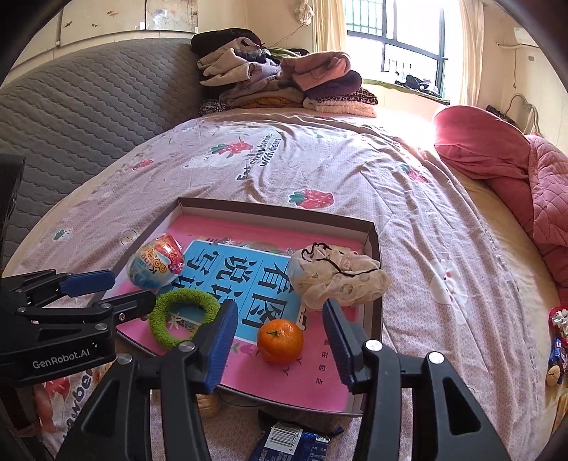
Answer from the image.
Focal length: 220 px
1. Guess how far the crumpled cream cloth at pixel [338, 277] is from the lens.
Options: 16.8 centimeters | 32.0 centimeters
16.8 centimeters
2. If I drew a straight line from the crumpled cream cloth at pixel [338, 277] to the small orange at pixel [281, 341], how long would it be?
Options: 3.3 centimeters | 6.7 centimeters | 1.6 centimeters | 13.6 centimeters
6.7 centimeters
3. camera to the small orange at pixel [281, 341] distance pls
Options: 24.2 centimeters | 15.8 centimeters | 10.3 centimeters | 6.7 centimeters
15.8 centimeters
